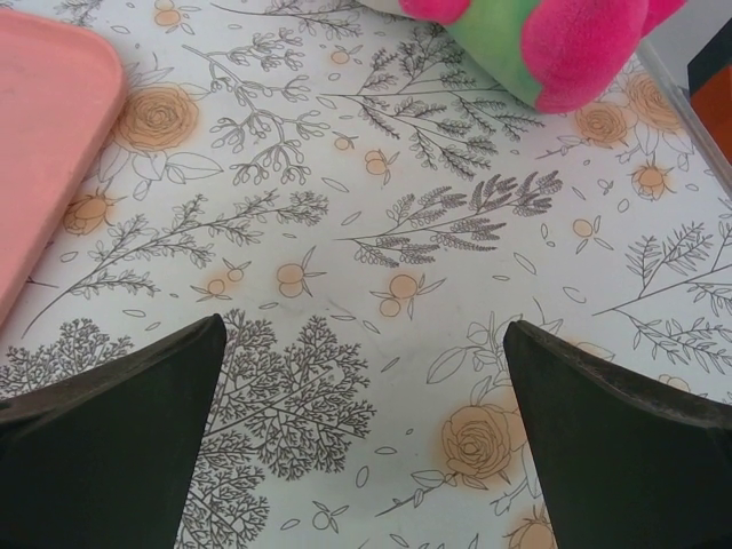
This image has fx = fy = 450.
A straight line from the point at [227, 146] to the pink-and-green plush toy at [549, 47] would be 0.143 meters long.
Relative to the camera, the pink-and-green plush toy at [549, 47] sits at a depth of 0.169 meters.
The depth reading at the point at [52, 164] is 0.196 meters.
